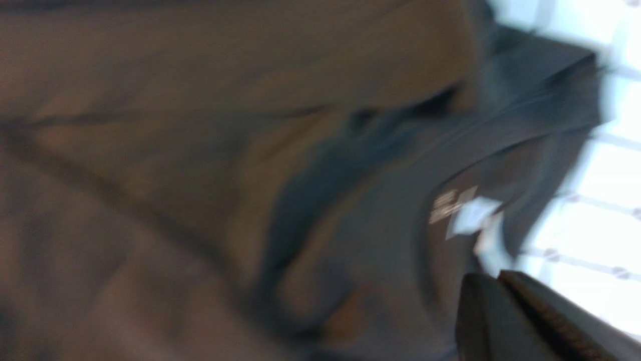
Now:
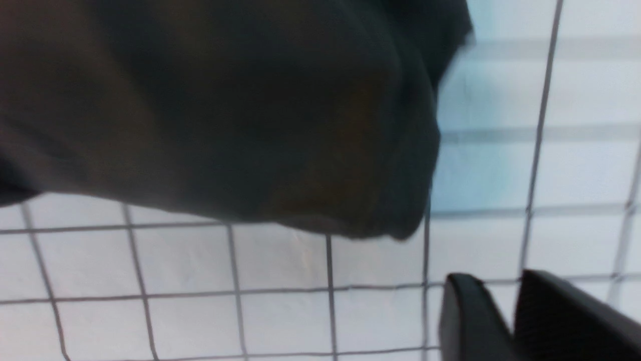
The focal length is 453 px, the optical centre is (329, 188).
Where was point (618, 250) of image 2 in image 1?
out of view
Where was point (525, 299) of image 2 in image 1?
on the gripper
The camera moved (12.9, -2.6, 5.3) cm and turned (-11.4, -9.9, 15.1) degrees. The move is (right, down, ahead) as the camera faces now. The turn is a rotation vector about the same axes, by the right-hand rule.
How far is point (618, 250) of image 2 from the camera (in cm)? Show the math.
Same point in image 1: out of view, so can't triangulate
Depth by eye ≈ 21.6 cm
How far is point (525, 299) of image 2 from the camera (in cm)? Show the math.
Same point in image 1: it moves with the camera, so can't triangulate
Depth by eye ≈ 10.0 cm
